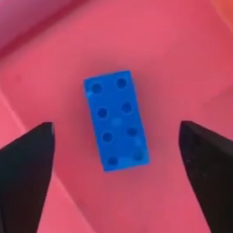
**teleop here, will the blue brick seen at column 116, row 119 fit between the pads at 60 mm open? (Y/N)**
Y

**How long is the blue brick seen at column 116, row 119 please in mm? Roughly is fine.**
61 mm

